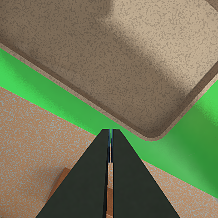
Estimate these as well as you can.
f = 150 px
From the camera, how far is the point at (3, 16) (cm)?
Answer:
19.6 centimeters
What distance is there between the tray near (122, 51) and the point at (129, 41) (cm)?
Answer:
1.6 centimeters
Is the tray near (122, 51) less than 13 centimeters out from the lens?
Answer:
no
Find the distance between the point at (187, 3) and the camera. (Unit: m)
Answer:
0.186 meters
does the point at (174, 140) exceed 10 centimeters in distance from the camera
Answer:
yes
